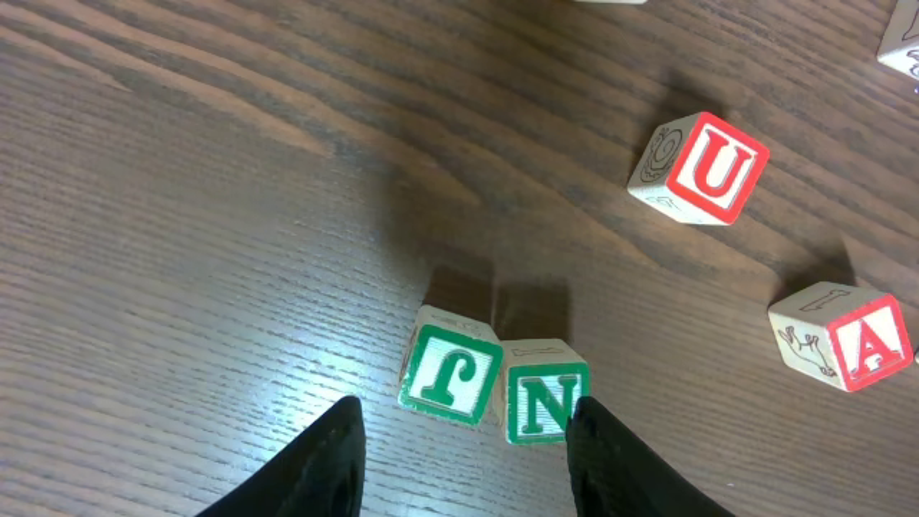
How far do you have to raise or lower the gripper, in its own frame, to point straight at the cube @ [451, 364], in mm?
Down 29 millimeters.
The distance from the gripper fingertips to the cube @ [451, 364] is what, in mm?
62 millimeters.
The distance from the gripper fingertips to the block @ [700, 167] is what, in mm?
124 millimeters.
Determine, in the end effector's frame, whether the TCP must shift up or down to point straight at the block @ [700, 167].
Up.
